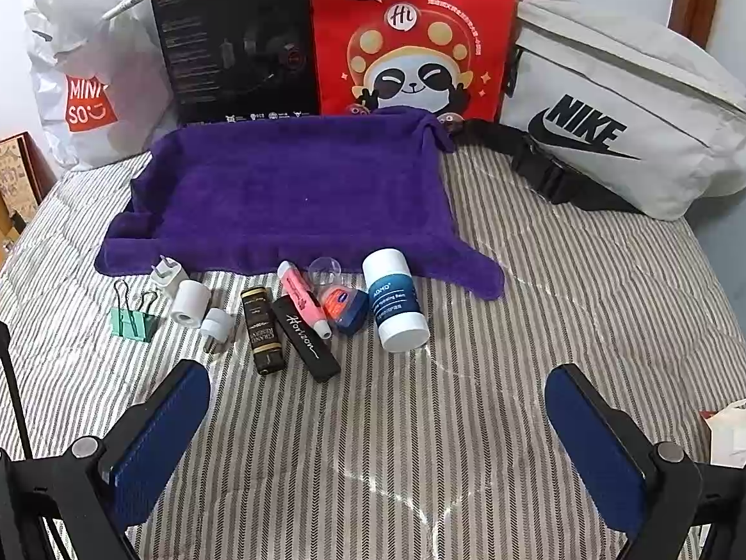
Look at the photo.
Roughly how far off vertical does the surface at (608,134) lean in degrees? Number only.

7

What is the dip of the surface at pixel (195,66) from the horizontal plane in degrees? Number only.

90

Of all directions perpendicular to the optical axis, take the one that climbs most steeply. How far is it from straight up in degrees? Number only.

51

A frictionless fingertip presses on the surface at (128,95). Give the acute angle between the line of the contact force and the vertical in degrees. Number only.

77

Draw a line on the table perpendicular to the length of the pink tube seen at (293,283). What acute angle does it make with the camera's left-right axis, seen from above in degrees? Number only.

30

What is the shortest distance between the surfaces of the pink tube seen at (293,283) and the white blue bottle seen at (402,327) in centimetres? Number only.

3

